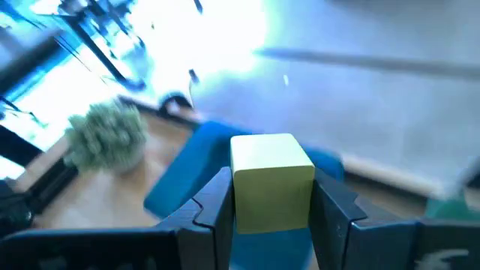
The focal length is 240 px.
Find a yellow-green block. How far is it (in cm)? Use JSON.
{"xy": [272, 165], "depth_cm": 8.8}
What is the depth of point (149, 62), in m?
2.527
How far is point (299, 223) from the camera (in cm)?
9.5
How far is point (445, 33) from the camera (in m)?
1.699
